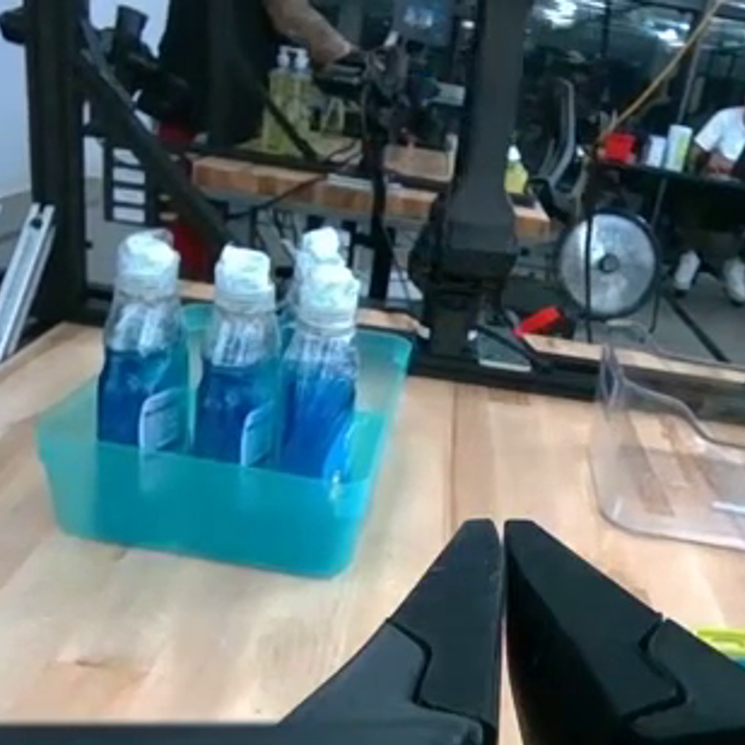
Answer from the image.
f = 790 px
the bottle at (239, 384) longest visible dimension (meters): 0.112
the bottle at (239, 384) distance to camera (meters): 0.407
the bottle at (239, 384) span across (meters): 0.038
